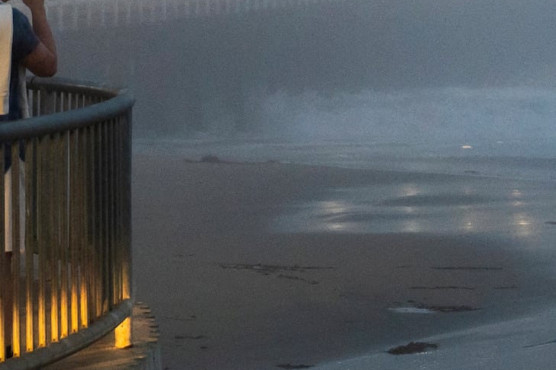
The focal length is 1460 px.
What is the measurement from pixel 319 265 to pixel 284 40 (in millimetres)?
41638

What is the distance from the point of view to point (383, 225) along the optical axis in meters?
18.2

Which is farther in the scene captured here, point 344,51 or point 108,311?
point 344,51

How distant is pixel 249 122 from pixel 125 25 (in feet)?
23.5

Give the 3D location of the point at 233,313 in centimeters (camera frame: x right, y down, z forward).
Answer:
(-37, 109, 1245)

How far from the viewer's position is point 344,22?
64.5 m

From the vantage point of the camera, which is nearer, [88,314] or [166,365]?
[88,314]

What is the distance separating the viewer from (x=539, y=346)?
1109 cm

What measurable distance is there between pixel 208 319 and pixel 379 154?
18384 millimetres

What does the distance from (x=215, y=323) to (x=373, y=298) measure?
185 centimetres

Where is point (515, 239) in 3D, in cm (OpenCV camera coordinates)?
(277, 64, 1702)

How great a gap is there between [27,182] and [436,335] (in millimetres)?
7612

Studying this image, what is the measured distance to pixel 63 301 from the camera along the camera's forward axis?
4.76 m

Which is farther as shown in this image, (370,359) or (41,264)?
(370,359)

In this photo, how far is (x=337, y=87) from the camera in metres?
60.7

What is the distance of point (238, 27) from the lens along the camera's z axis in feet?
168

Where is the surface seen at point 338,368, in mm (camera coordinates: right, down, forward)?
(441, 1327, 10633)

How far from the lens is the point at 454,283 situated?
1422 centimetres

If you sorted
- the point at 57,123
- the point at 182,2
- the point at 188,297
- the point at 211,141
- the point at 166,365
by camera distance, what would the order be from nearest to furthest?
the point at 57,123
the point at 166,365
the point at 188,297
the point at 211,141
the point at 182,2

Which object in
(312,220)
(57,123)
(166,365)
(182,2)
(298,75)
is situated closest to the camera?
(57,123)

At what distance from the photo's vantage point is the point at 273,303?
13.0m

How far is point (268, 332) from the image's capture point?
38.8 ft

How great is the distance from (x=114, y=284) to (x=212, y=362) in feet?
18.8
